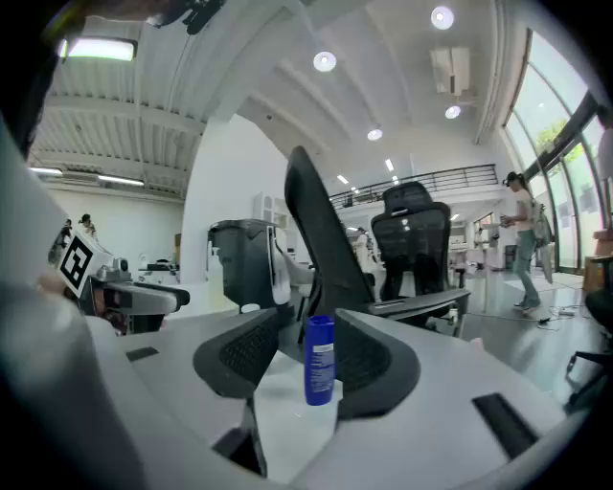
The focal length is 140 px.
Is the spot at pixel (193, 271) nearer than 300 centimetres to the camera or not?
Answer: yes
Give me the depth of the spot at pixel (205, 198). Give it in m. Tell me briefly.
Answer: The camera is separated from the spot at pixel (205, 198) by 1.257 metres.
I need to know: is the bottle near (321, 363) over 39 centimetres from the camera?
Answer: no
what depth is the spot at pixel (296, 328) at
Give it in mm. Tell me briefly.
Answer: In camera coordinates, the spot at pixel (296, 328) has a depth of 1255 millimetres.
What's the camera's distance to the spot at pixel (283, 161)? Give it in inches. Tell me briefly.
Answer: Measured from the camera, the spot at pixel (283, 161) is 126.2 inches away.
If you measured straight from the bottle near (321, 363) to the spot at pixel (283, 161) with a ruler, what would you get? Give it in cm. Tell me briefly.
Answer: The 3D distance between the bottle near (321, 363) and the spot at pixel (283, 161) comes to 374.4 centimetres.
